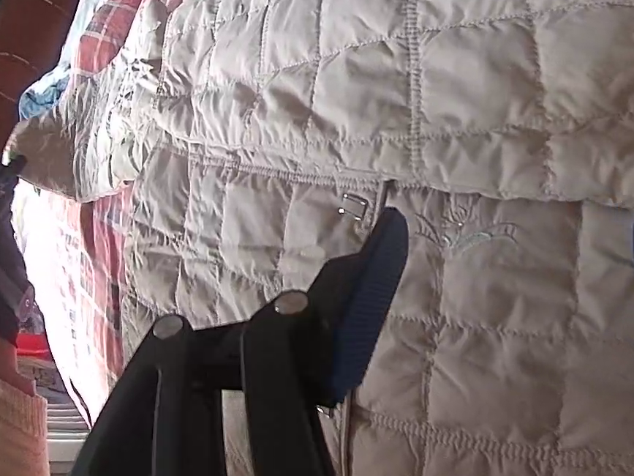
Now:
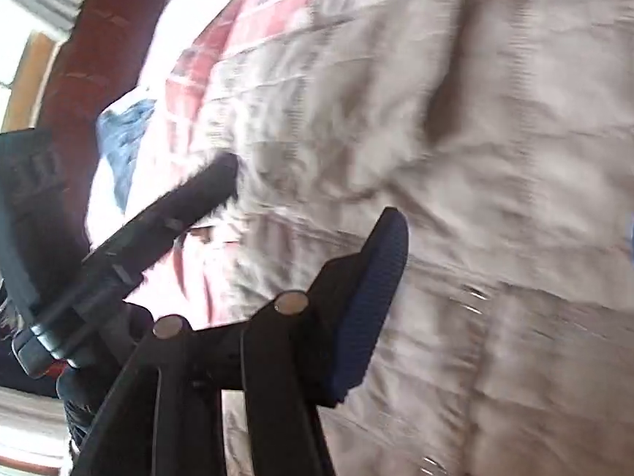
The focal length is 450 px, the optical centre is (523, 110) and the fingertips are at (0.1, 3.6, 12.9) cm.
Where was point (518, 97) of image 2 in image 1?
out of view
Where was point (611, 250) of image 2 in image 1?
[494, 136]
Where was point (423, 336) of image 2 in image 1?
[306, 250]
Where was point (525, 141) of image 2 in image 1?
[411, 37]
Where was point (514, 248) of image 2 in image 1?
[398, 142]
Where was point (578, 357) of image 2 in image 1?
[461, 258]
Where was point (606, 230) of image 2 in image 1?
[489, 116]
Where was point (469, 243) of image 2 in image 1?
[352, 139]
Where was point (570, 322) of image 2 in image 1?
[454, 218]
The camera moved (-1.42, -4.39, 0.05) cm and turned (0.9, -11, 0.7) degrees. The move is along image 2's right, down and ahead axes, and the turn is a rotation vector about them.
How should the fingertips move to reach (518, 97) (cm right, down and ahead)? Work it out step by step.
Same point in image 1: out of view, so can't triangulate
Estimated depth ~ 21.7 cm
Right of the camera = (x - centre x) * depth / focal length = (518 - 523) * 21.7 / 450 = -0.2 cm
Down from the camera = (y - centre y) * depth / focal length = (97 - 110) * 21.7 / 450 = -0.6 cm
Offset = (right, down, depth) - fingertips = (-0.2, -0.6, 21.7) - (0.1, 3.6, 12.9) = (-0.3, -4.2, 8.8) cm
Would closing now pinch that exact spot? no
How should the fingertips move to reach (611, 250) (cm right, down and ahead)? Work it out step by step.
Same point in image 1: (494, 136)
Lens distortion: small
Without the rotation = (494, 136) rotated by (-0.9, 11, -0.7) degrees = (581, 143)
Shift in y = 143 - 250 = -107 px
Pixels from centre = 143 - 110 = 33 px
Depth = (focal length * move down - pixels from centre * move ahead) / shift = (450 * (-4.39) - 33 * 0.05) / (-107) = (-1975.5 - 1.65) / (-107) = -1977.15 / (-107) = 18.5 cm
Right of the camera ~ 3.8 cm
Down from the camera ~ 6.1 cm
Offset = (right, down, depth) - fingertips = (3.8, 6.1, 18.5) - (0.1, 3.6, 12.9) = (3.7, 2.5, 5.6) cm
Would closing now pinch that exact spot? no
